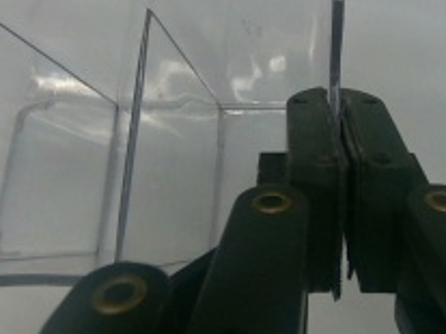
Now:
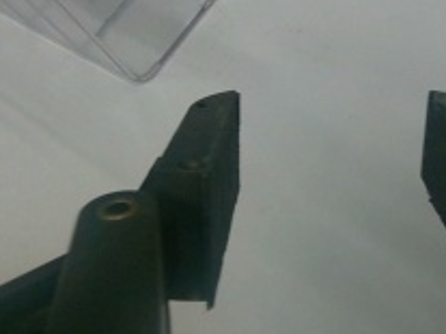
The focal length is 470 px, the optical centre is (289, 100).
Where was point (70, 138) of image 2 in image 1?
out of view
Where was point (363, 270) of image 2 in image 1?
out of view
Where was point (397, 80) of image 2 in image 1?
out of view
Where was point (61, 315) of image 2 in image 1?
on the gripper
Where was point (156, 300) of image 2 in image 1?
on the gripper
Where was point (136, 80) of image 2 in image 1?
hidden
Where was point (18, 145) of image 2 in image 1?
out of view
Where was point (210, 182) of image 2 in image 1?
on the gripper
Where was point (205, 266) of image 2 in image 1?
on the gripper
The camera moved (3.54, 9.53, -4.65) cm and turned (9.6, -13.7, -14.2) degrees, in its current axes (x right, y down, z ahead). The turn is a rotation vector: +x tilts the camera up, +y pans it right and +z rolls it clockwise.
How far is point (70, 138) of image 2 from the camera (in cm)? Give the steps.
Same point in image 1: out of view, so can't triangulate
Depth ≈ 20.0 cm
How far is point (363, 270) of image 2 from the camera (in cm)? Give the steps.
Same point in image 1: out of view, so can't triangulate
Depth ≈ 15.1 cm
